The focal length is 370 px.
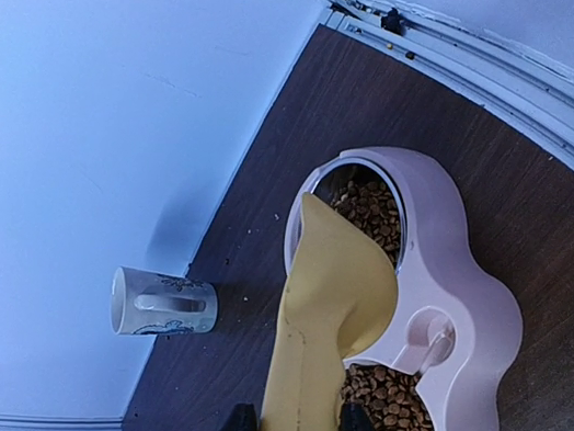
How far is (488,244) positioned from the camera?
0.230 m

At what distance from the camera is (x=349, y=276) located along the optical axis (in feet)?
0.448

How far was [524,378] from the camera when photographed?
0.188 metres

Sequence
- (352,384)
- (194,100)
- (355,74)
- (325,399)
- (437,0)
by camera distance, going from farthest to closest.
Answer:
(194,100) → (355,74) → (437,0) → (352,384) → (325,399)

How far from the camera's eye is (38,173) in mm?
439

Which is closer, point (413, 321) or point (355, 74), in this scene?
point (413, 321)

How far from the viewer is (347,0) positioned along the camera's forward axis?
423 mm

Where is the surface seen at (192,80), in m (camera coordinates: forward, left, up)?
(0.455, 0.124, 0.176)

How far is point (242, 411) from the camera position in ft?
0.275

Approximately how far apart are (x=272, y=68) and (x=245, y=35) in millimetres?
63

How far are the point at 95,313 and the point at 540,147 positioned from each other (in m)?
0.729

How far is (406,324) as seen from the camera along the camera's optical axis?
0.705ft

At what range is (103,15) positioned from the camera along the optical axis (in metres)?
0.358

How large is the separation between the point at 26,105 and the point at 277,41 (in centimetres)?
34.1

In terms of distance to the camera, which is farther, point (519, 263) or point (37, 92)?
point (37, 92)

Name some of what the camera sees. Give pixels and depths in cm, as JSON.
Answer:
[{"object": "yellow scoop", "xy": [325, 290], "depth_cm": 13.1}]

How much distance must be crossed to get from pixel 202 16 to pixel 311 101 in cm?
17.4

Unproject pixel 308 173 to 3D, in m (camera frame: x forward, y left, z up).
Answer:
(0.402, -0.023, 0.045)
